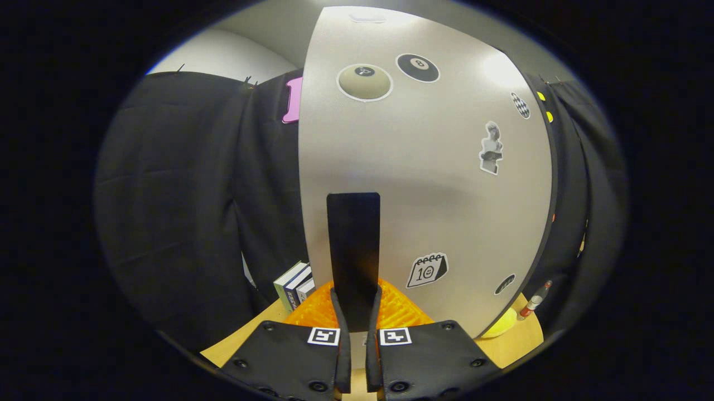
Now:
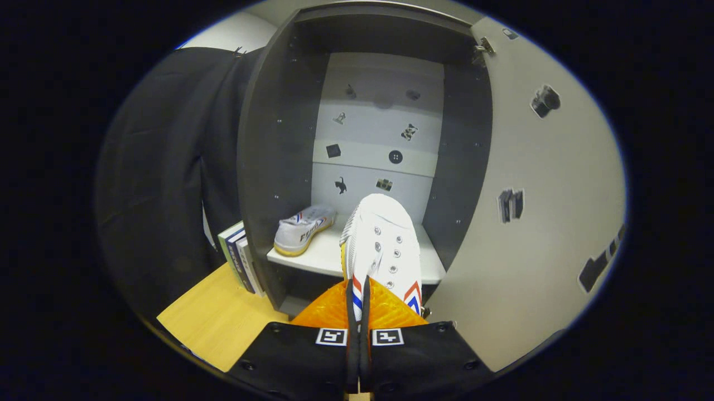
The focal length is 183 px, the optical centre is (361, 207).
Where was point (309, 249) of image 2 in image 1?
hidden
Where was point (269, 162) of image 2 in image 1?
hidden
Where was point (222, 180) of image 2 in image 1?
[262, 225]
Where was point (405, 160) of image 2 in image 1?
hidden
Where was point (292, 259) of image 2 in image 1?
hidden
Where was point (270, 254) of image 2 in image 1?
hidden
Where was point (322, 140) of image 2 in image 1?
hidden
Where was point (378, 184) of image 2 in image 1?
hidden
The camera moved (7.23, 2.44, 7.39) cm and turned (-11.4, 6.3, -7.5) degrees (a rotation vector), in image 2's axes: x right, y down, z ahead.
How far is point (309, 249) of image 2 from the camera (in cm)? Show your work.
In image 1: hidden, so can't triangulate
Estimated depth ≈ 33.9 cm
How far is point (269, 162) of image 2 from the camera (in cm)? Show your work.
In image 1: hidden, so can't triangulate
Estimated depth ≈ 27.3 cm
